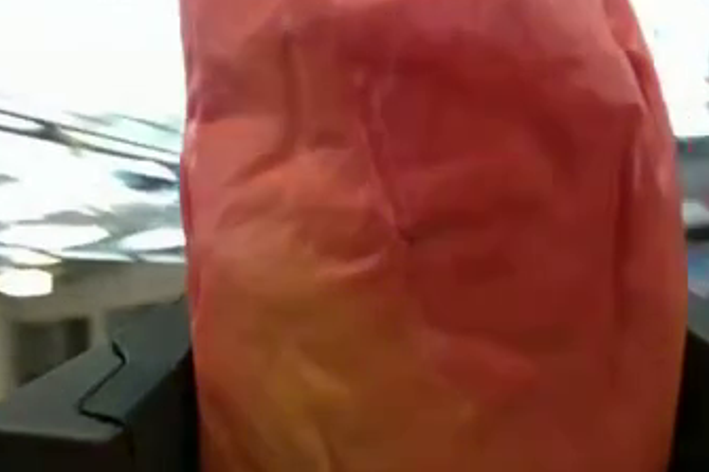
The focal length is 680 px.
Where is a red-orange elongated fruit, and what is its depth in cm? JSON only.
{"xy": [437, 227], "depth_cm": 6.5}
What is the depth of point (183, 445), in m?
0.070
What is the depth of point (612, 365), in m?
0.067
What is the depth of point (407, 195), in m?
0.065
